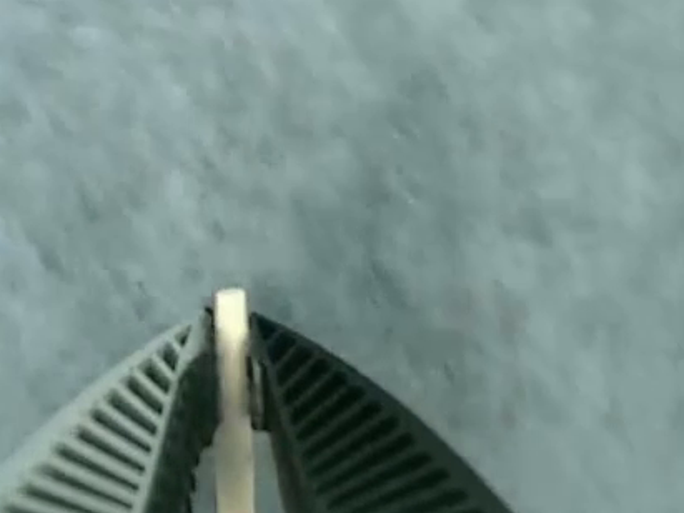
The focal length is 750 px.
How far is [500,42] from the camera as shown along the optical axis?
0.478 feet

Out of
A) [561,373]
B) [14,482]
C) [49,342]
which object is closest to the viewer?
[14,482]

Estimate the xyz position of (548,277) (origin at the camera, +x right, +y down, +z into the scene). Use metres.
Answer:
(0.044, 0.004, 0.164)

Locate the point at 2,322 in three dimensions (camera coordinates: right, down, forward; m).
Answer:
(-0.055, 0.011, 0.119)

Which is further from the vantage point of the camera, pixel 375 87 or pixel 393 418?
pixel 375 87

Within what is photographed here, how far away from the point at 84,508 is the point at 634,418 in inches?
5.58

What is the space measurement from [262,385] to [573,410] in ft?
0.30

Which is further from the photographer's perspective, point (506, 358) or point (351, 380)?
point (506, 358)

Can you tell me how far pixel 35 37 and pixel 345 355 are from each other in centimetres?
7.9

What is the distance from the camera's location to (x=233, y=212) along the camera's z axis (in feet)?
0.43

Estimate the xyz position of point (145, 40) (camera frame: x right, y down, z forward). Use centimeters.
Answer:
(-3.2, -3.5, 12.0)

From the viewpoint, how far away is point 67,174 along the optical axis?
0.12 metres

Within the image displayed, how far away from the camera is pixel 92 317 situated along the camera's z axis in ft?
0.41

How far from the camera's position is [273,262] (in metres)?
0.14

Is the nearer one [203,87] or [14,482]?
[14,482]

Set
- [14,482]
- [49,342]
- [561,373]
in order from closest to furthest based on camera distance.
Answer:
1. [14,482]
2. [49,342]
3. [561,373]

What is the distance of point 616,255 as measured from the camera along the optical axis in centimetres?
17.0

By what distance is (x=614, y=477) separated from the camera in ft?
0.61

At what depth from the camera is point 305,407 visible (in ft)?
0.33

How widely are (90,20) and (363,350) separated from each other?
0.255ft

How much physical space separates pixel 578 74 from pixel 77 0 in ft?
0.32

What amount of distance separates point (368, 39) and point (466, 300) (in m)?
0.06

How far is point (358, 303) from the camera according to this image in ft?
0.48
